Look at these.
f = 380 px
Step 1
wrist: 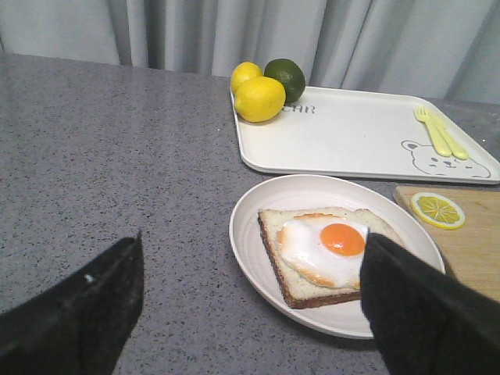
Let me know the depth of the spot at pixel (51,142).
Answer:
Somewhere near 0.463 metres.
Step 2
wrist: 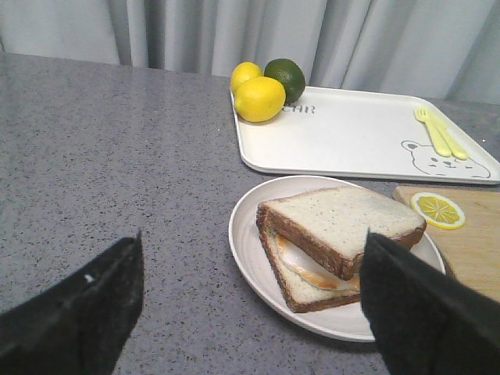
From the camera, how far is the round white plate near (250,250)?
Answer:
Around 0.359 metres.
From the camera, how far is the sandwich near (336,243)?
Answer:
It's 0.303 metres away.
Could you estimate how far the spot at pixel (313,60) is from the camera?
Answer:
Approximately 0.722 metres.
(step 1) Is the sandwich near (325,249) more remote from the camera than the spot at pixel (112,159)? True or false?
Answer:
false
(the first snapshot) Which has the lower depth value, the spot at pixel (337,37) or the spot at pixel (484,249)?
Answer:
the spot at pixel (484,249)
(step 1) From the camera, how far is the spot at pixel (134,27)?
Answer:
Roughly 0.660 metres.
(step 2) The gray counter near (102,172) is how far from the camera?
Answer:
The gray counter near (102,172) sits about 0.428 metres away.
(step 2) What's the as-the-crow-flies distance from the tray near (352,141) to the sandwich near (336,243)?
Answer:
Straight line: 0.300 metres.
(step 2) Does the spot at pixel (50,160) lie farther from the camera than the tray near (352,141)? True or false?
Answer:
false
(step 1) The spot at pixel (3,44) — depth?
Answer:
About 0.656 metres from the camera.
